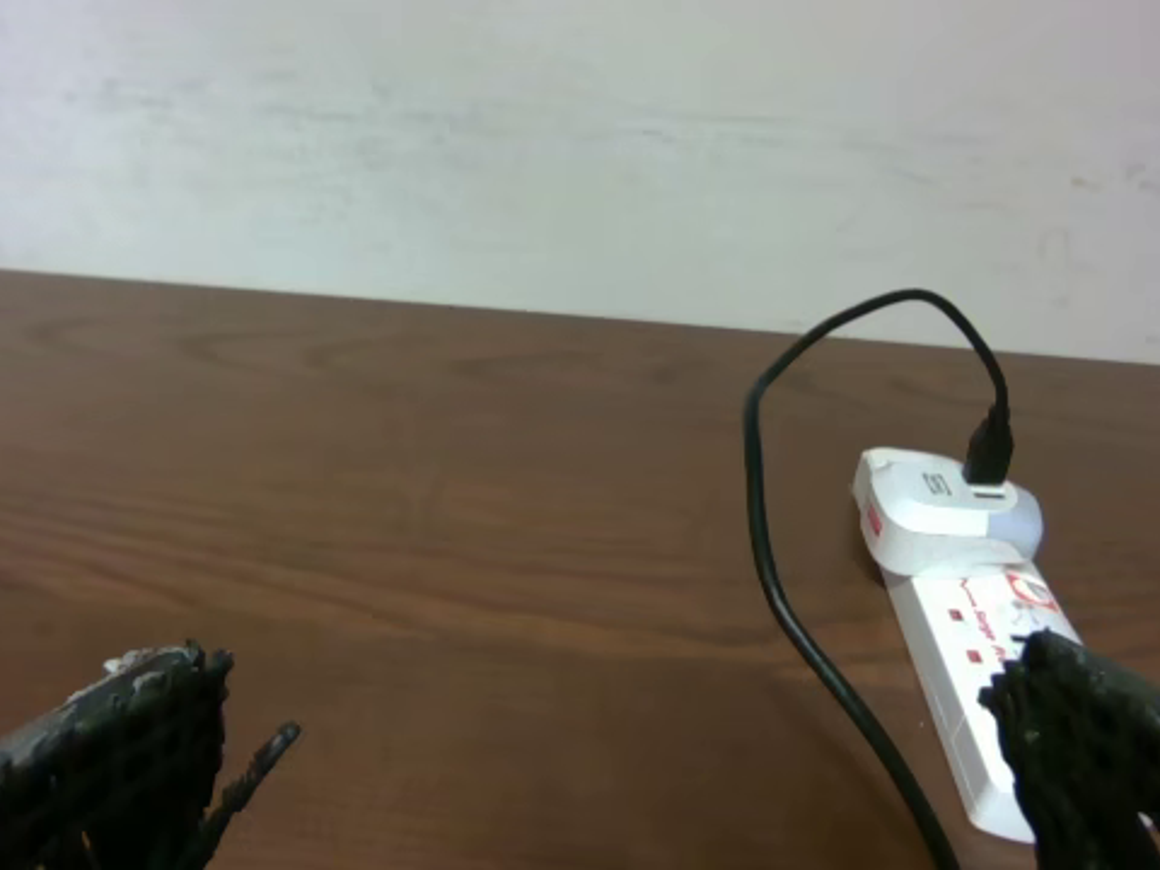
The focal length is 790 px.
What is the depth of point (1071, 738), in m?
0.079
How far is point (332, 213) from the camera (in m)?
0.584
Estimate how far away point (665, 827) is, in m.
0.258
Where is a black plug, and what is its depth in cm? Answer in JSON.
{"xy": [987, 460], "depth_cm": 33.5}
